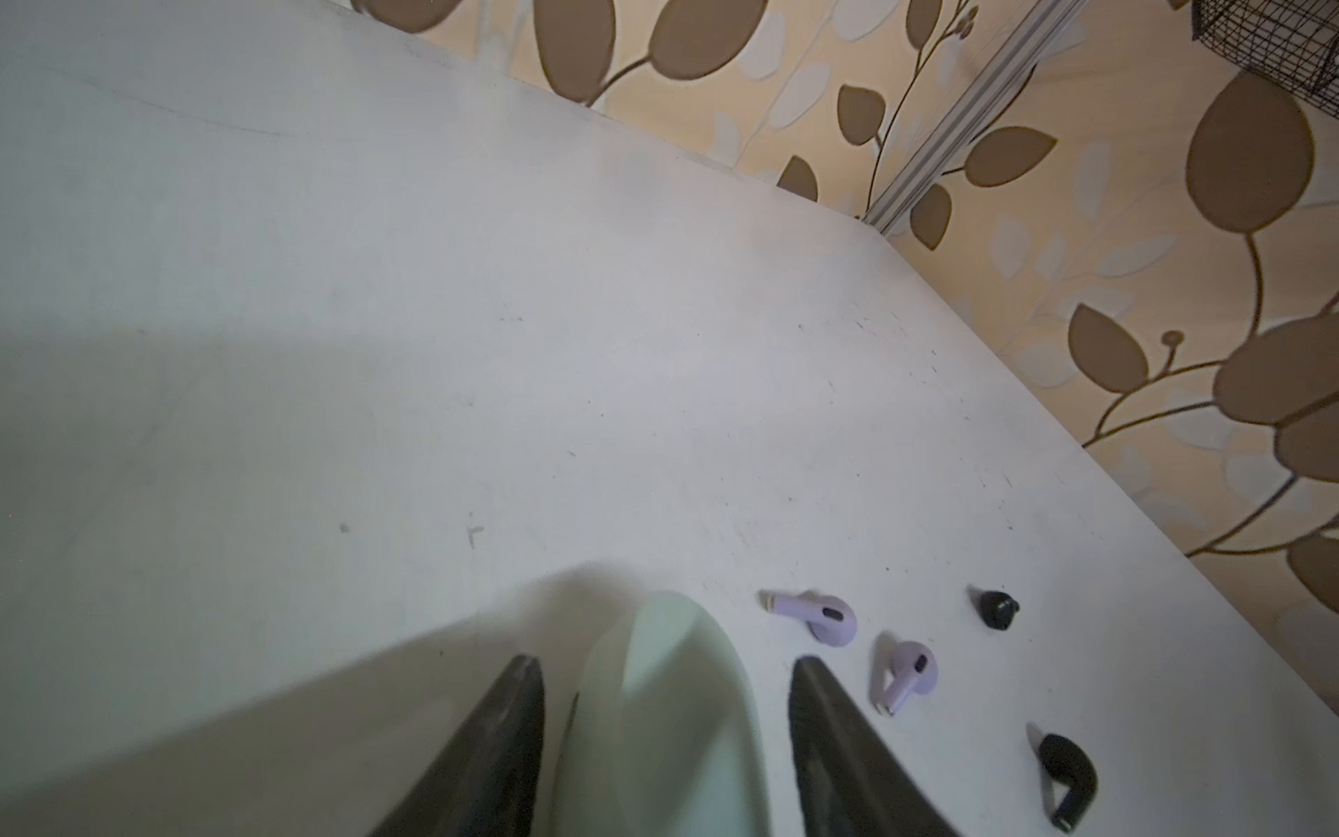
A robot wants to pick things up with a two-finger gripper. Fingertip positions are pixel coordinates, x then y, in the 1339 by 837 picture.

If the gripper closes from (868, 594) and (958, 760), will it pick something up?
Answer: Yes

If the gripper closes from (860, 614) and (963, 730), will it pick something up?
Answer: Yes

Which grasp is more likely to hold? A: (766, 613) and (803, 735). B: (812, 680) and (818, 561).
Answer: B

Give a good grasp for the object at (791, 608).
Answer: [[812, 665], [817, 573]]

